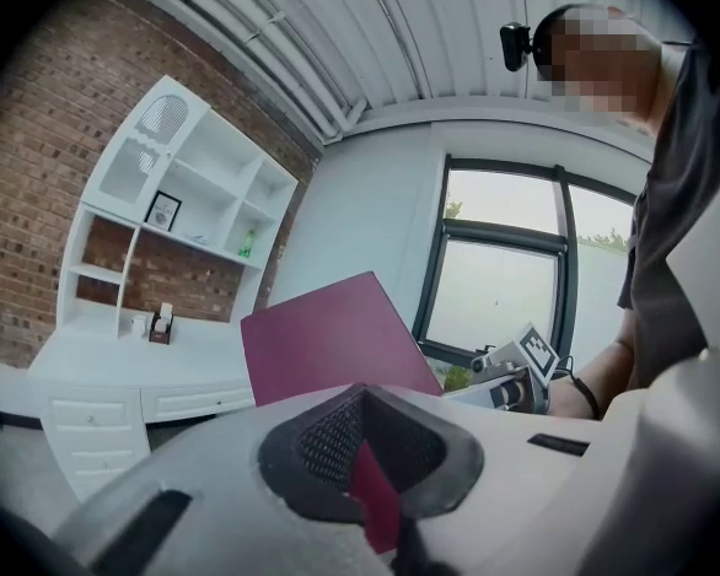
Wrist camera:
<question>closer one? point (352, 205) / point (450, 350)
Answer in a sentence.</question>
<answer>The nearer to the camera, of point (352, 205) and point (450, 350), is point (450, 350).</answer>
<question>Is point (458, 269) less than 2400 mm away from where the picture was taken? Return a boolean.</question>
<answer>True</answer>
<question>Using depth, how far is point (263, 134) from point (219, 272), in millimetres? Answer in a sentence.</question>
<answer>The 3D distance between point (263, 134) and point (219, 272) comes to 1081 mm.</answer>
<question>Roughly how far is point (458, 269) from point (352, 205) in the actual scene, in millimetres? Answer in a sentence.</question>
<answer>The straight-line distance between point (458, 269) and point (352, 205) is 883 mm.</answer>
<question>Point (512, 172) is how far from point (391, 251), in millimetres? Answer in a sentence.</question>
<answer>The real-world distance between point (391, 251) and point (512, 172) is approximately 1277 mm.</answer>
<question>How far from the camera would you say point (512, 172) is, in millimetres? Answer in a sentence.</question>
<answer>Point (512, 172) appears at a camera distance of 1117 mm.</answer>
